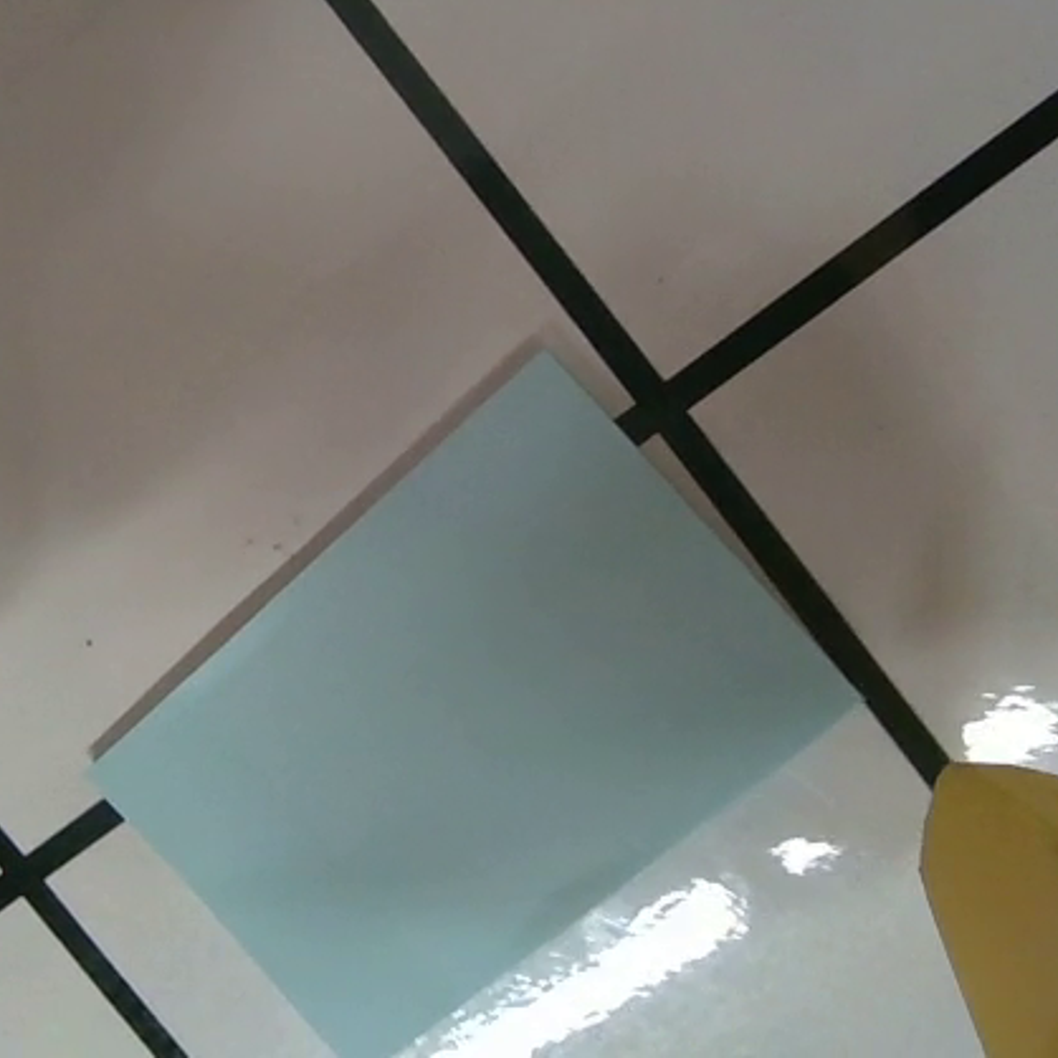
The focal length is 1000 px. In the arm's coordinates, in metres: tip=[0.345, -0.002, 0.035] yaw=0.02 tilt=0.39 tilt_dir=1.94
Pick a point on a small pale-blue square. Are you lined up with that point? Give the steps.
Small pale-blue square: at (484, 730)
Going straight down, the gripper lands at: (457, 729)
Gap right in the image: about 0.003 m
Gap up in the image: about 0.000 m
Image right, in the arm's axes = (cos(yaw), sin(yaw)) = (cos(0.02), sin(0.02)) = (1.000, 0.020)
Image up, in the arm's axes = (-sin(yaw), cos(yaw)) = (-0.020, 1.000)
Move = gap right * image right + gap up * image up = 0.003 * (1.000, 0.020) + 0.000 * (-0.020, 1.000) = (0.003, 0.000) m
Goal = tip + move = (0.345, -0.002) + (0.003, 0.000) = (0.348, -0.002) m
Distance to move = sqrt(0.003^2 + 0.000^2) = 0.003 m
Lined up (within 0.02 m)? 0.003 < 0.02, so yes
